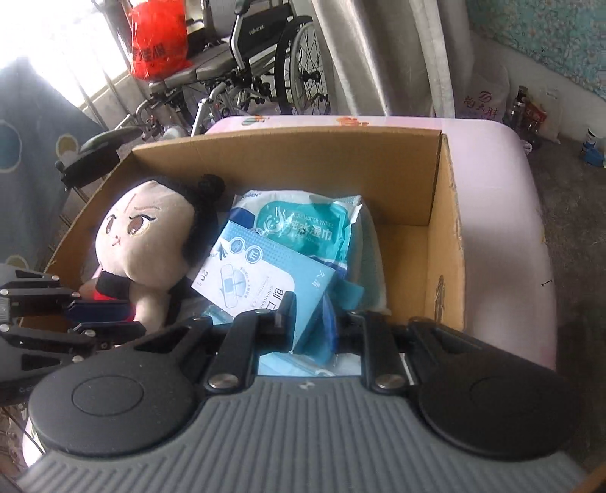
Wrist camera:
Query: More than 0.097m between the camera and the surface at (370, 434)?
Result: No.
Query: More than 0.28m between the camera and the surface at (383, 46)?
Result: Yes.
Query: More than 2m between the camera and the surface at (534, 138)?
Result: No.
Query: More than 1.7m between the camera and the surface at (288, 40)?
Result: No.
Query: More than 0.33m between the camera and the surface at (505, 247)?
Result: No.
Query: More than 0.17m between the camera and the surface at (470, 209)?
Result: Yes.
